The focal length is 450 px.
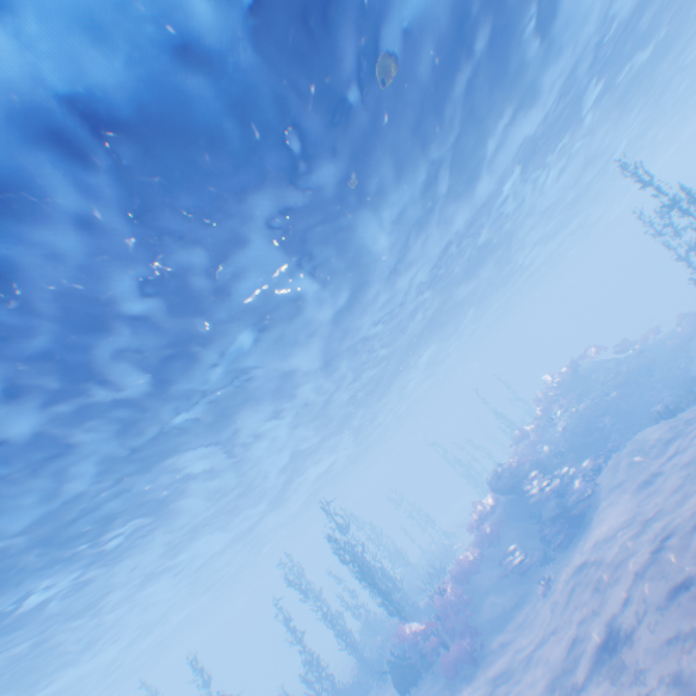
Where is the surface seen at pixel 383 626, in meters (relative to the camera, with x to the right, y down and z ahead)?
(2.40, 18.34, 27.84)

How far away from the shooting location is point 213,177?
9.64 meters

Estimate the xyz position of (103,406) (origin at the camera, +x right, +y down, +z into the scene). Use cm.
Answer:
(-634, 160, 1233)

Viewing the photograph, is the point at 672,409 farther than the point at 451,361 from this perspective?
No

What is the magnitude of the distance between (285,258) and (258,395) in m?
7.39

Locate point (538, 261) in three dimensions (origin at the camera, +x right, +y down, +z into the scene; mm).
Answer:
(18725, -8277, 43202)

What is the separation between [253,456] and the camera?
2420cm

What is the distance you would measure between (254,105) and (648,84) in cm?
2848

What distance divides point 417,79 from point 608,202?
45.6m

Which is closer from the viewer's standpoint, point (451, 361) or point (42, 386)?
point (42, 386)

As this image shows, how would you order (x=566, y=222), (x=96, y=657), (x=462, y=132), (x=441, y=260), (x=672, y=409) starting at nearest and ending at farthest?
(x=462, y=132)
(x=672, y=409)
(x=441, y=260)
(x=96, y=657)
(x=566, y=222)

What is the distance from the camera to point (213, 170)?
31.2ft

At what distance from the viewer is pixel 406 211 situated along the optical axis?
16.4m

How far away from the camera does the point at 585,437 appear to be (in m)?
20.6

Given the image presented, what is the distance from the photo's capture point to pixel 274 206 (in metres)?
11.5

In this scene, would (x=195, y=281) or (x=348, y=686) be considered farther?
(x=348, y=686)

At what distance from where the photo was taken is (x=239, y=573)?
51.5m

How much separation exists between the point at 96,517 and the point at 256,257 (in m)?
11.5

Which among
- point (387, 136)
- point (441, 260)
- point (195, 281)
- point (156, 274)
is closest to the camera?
point (156, 274)

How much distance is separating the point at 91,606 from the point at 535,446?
24.3 metres

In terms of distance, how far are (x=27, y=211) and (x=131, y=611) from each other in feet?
99.9

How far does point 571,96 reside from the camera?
19558 mm

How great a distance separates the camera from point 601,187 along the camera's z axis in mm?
38777
